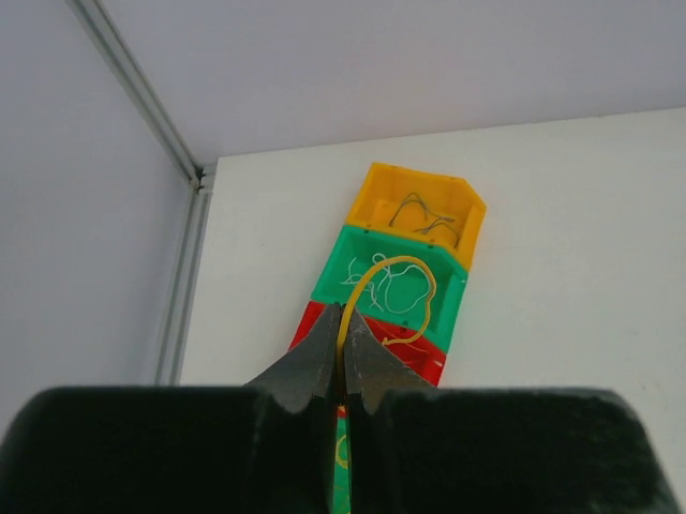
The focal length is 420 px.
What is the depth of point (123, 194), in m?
0.604
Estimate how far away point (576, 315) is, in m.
0.561
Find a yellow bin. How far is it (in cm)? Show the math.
Position in the image: (432, 209)
Opposite edges: (363, 185), (478, 229)
Size in the image = √((478 − 363)² + (229 − 185)²) = 123 px
Physical size ≈ 18.1 cm
Distance from the camera = focal length × physical size / size in the image = 420 × 18.1 / 123 = 61.8 cm
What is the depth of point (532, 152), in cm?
71.4
